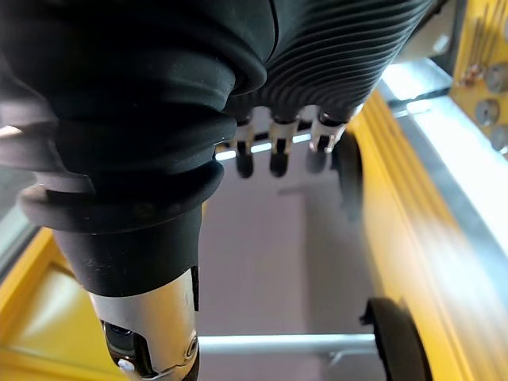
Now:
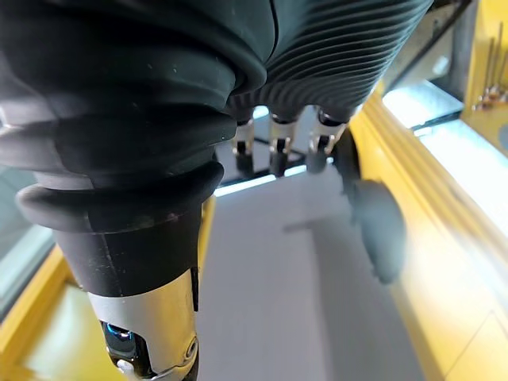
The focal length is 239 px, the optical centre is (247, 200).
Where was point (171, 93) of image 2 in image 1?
on the gripper
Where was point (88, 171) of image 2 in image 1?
on the gripper
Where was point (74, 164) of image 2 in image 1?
on the gripper
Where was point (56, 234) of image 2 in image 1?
on the gripper
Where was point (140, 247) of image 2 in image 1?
on the gripper
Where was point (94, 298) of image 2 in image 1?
on the gripper
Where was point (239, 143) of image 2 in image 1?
on the gripper
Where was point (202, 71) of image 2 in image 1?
on the gripper
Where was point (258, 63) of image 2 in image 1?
on the gripper
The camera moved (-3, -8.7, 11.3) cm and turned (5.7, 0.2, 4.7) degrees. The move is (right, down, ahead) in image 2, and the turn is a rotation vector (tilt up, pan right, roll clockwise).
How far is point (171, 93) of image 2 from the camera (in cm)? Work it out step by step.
Same point in image 1: it moves with the camera, so can't triangulate
Depth ≈ 5.4 cm
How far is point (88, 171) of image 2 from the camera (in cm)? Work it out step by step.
Same point in image 1: it moves with the camera, so can't triangulate
Depth ≈ 5.2 cm
